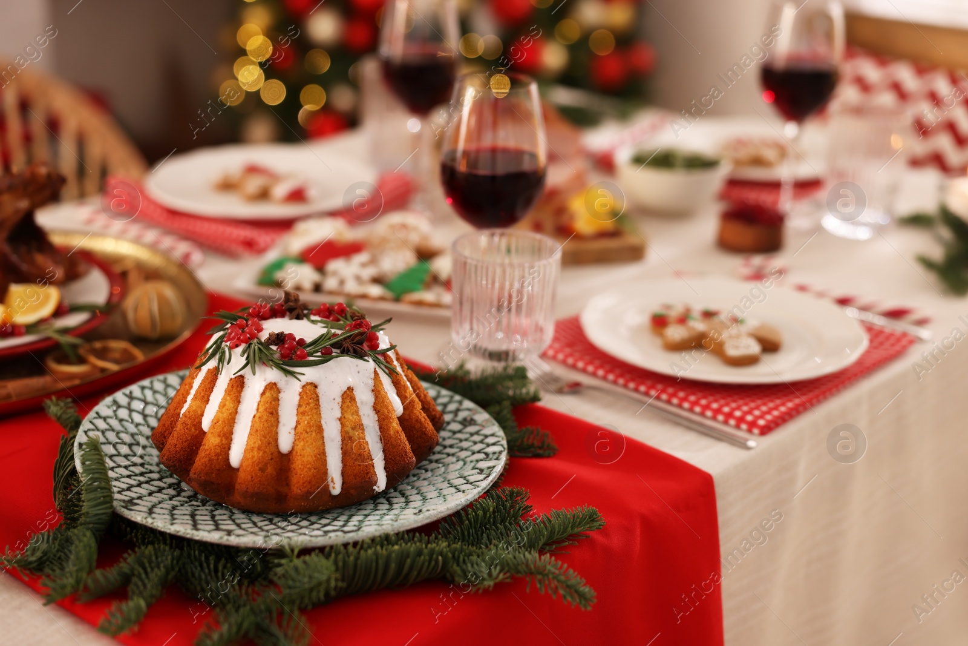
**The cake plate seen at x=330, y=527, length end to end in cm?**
roughly 29 cm

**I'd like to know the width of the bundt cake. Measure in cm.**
roughly 20 cm

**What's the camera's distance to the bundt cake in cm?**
roughly 96 cm

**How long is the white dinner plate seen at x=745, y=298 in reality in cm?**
roughly 27 cm

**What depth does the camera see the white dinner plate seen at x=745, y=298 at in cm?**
roughly 138 cm

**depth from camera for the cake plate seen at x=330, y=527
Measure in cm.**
roughly 94 cm

